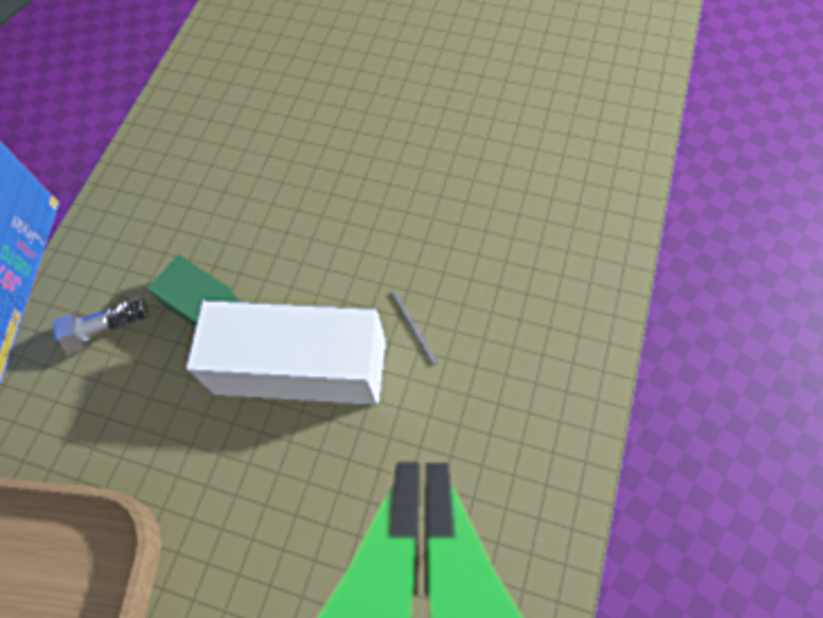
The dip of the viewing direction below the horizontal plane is 67°.
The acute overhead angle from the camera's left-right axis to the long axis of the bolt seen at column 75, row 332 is 21°.
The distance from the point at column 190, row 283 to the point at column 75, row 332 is 0.08 m.
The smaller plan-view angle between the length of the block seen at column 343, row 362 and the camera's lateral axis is 5°.
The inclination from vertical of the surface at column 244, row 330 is 90°.
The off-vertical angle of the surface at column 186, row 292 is 90°.
